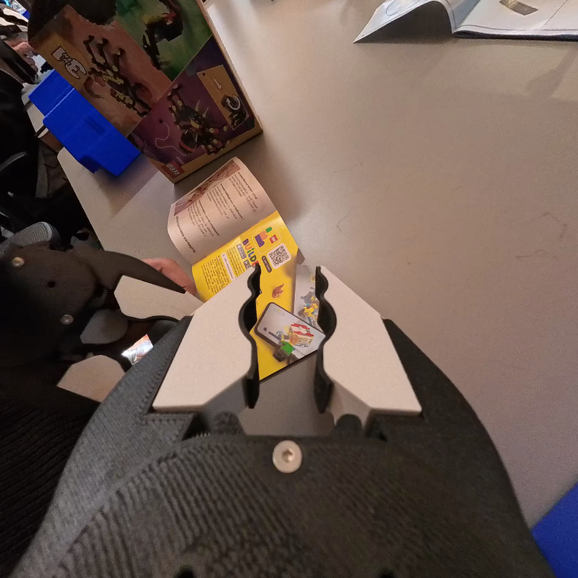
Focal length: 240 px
[INFO] camera range to the booklet at (x=231, y=237) (m): 0.242
[INFO] distance camera to the lego box at (x=150, y=87) (m): 0.241
[INFO] Distance (the lego box at (x=150, y=87), the booklet at (x=231, y=237)) (m): 0.170
